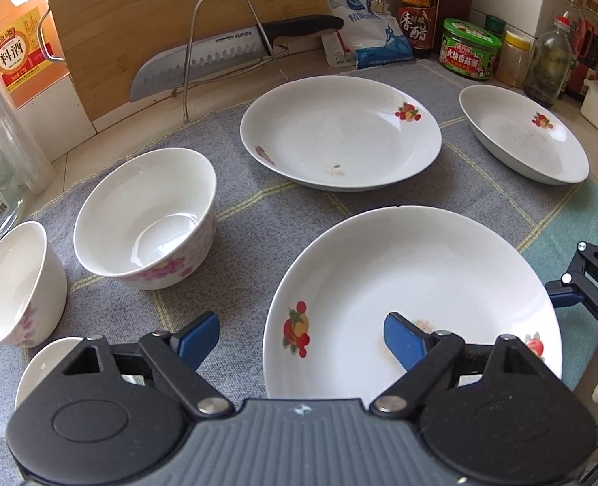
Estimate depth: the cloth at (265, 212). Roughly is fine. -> ~23 centimeters
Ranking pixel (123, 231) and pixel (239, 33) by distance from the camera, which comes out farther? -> Pixel (239, 33)
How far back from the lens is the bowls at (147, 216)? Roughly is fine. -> ~22 centimeters
